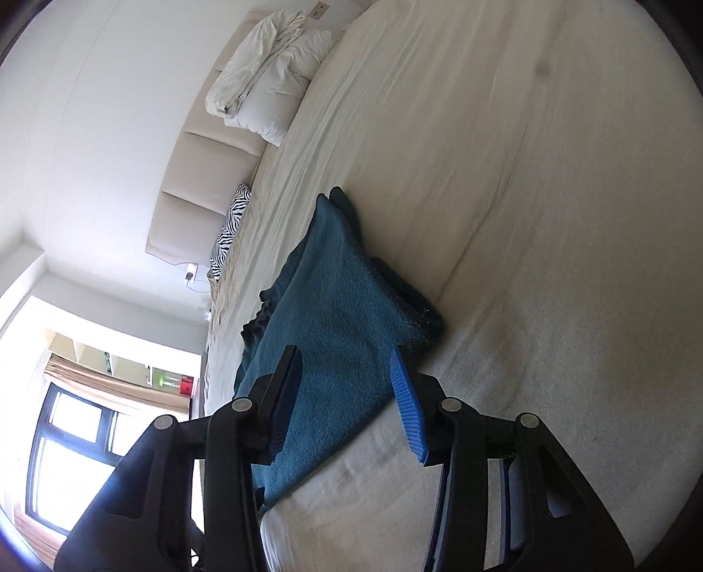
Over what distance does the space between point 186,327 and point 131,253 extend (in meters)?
0.844

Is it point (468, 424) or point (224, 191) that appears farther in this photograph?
point (224, 191)

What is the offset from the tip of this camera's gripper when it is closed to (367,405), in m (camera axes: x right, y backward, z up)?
(0.013, -0.029, -0.039)

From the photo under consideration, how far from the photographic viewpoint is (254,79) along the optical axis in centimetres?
77.0

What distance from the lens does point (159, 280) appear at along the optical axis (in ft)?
6.471

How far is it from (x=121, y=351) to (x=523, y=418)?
2703 mm

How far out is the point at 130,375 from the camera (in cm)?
199.7

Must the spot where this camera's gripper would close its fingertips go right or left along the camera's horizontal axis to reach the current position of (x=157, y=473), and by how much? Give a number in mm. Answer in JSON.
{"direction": "left", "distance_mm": 51}

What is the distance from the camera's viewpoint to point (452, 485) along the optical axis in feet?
0.154

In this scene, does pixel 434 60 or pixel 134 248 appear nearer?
pixel 434 60

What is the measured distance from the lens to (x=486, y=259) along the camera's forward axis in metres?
0.124

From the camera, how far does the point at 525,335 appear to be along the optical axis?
0.097 meters

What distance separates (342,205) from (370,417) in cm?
19.2

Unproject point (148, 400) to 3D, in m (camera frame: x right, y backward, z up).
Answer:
(-1.897, -1.954, -1.116)

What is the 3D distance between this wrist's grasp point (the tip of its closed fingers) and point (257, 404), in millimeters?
57

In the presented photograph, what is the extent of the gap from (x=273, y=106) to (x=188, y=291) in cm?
183.2

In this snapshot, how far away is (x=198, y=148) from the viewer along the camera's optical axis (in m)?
1.417

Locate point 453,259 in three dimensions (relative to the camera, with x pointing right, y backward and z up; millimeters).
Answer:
(60, -143, 14)

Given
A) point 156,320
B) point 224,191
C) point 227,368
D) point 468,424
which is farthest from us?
point 156,320

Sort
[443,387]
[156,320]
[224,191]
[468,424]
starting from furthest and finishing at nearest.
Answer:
[156,320]
[224,191]
[443,387]
[468,424]

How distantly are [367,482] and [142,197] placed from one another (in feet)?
7.218

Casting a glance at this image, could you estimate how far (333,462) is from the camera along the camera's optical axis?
0.174 metres

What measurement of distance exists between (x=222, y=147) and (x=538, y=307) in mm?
1849

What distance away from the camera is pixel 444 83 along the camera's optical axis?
186 mm

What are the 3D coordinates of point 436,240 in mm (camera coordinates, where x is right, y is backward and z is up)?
(55, -158, 27)

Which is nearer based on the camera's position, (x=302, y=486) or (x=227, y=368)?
(x=302, y=486)

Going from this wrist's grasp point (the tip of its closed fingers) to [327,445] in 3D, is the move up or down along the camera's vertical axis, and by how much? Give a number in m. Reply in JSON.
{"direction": "down", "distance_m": 0.084}
